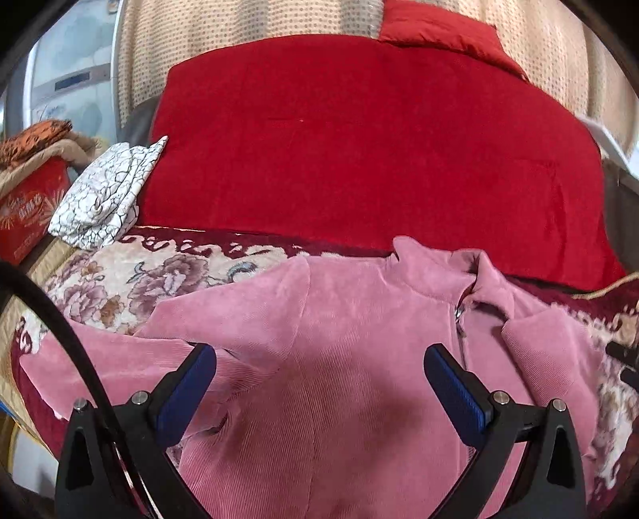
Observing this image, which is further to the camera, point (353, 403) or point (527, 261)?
point (527, 261)

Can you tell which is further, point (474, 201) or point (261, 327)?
point (474, 201)

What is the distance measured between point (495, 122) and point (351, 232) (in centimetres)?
41.6

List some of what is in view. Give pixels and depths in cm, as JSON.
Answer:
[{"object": "pink jacket", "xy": [340, 359], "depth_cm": 20.8}, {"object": "floral blanket", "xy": [132, 279], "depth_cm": 30.5}]

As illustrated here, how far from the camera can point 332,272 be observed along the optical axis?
291 millimetres

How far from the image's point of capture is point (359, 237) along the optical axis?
40.3 centimetres

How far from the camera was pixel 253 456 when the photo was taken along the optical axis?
0.428 feet

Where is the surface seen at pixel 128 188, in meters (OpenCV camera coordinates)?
(-0.455, -0.206, 0.429)

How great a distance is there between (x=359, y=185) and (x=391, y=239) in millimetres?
110

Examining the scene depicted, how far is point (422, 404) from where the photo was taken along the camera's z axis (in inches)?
6.76

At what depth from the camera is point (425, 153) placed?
1.263 feet

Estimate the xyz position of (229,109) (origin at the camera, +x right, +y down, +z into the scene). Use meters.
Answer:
(-0.204, -0.376, 0.440)

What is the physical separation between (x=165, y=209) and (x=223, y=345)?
1.454 feet

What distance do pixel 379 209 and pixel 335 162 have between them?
0.118 meters

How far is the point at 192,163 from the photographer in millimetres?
456

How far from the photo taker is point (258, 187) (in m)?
0.431

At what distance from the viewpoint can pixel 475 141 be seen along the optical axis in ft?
1.188

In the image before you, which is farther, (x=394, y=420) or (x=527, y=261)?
(x=527, y=261)
